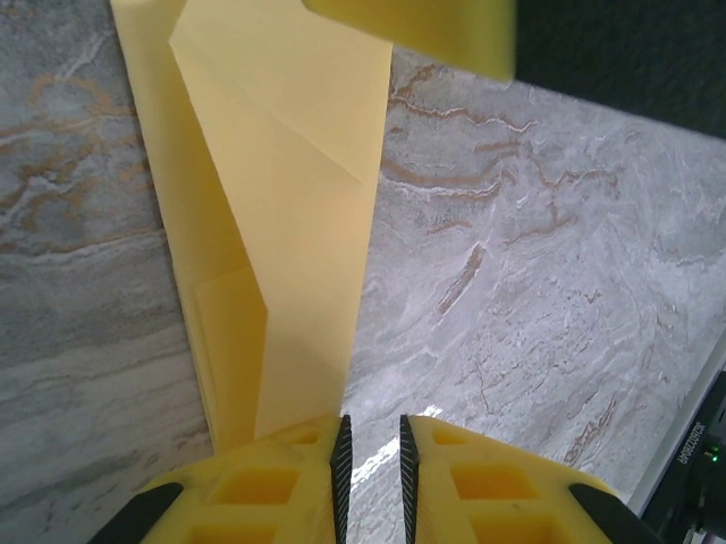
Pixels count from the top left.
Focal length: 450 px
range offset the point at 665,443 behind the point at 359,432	0.18 metres
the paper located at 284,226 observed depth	0.09 metres
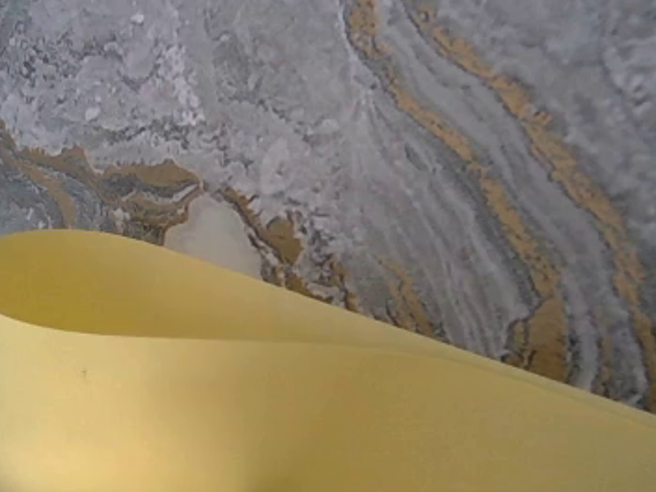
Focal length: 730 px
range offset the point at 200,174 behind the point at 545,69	0.02 metres
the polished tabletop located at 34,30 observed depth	0.11 metres
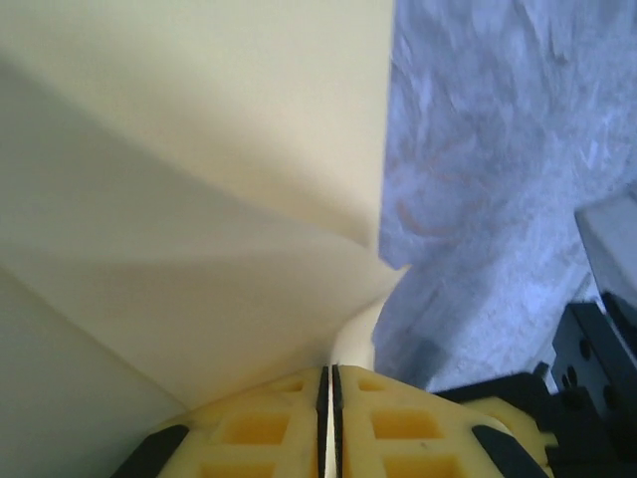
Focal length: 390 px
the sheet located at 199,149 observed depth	0.06 metres
